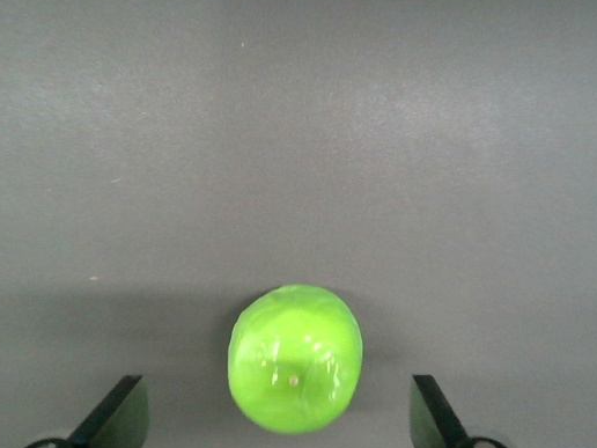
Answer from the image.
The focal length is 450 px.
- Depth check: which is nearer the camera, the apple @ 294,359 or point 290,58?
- The apple @ 294,359
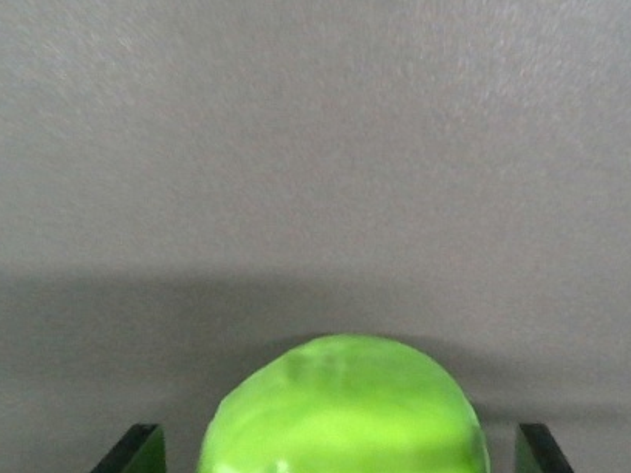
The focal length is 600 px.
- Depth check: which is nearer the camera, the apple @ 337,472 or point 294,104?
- The apple @ 337,472
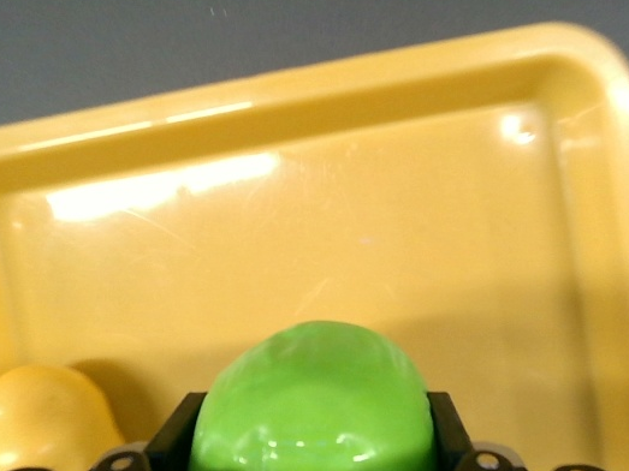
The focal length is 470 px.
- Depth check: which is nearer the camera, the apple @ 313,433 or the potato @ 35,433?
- The apple
